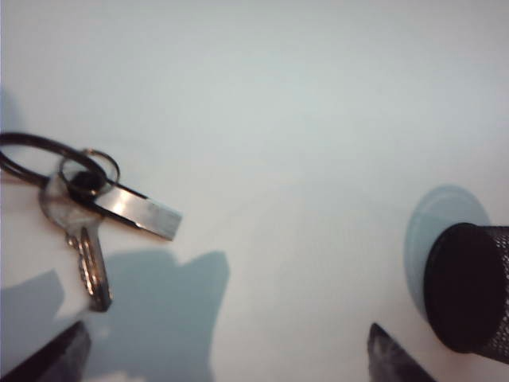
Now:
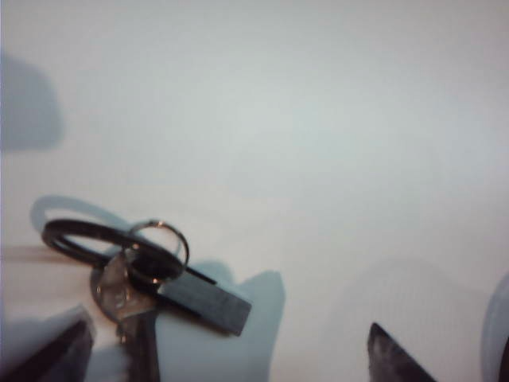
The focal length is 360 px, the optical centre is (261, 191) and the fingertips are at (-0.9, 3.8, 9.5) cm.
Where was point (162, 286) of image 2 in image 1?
[98, 198]
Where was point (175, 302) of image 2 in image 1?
[111, 212]
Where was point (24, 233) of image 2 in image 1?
out of view
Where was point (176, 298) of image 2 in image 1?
[112, 209]
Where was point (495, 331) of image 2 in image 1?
[418, 243]
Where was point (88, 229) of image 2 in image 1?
[21, 139]
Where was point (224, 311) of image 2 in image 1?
[156, 220]
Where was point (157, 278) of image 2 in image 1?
[92, 190]
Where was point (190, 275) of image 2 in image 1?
[123, 191]
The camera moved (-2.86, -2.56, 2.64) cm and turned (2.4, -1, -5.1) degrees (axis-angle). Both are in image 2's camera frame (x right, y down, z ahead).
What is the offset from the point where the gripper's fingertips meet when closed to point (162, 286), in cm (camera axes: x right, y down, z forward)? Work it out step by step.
In image 1: (98, 198)
Lens distortion: small
Without the rotation = (98, 198) rotated by (-2.4, 1, 5.1) degrees = (105, 199)
Shift in y = 199 - 286 = -87 px
Pixels from centre = 199 - 191 = 8 px
Depth = (focal length * move down - pixels from centre * move ahead) / shift = (360 * (-2.56) - 8 * 2.64) / (-87) = (-921.6 - 21.12) / (-87) = -942.72 / (-87) = 10.8 cm
Right of the camera = (x - centre x) * depth / focal length = (162 - 261) * 10.8 / 360 = -3.0 cm
Down from the camera = (y - centre y) * depth / focal length = (286 - 191) * 10.8 / 360 = 2.9 cm
Offset = (right, down, depth) - fingertips = (-3.0, 2.9, 10.8) - (-0.9, 3.8, 9.5) = (-2.1, -0.9, 1.3) cm
Between the fingers? no
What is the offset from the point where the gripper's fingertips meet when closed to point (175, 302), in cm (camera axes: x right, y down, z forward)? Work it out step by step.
In image 1: (111, 212)
Lens distortion: small
Without the rotation = (111, 212) rotated by (-2.4, 1, 5.1) degrees = (116, 214)
Shift in y = 214 - 302 = -88 px
Pixels from centre = 214 - 191 = 23 px
Depth = (focal length * move down - pixels from centre * move ahead) / shift = (360 * (-2.56) - 23 * 2.64) / (-88) = (-921.6 - 60.72) / (-88) = -982.32 / (-88) = 11.2 cm
Right of the camera = (x - centre x) * depth / focal length = (175 - 261) * 11.2 / 360 = -2.7 cm
Down from the camera = (y - centre y) * depth / focal length = (302 - 191) * 11.2 / 360 = 3.5 cm
Offset = (right, down, depth) - fingertips = (-2.7, 3.5, 11.2) - (-0.9, 3.8, 9.5) = (-1.8, -0.3, 1.7) cm
Between the fingers? no
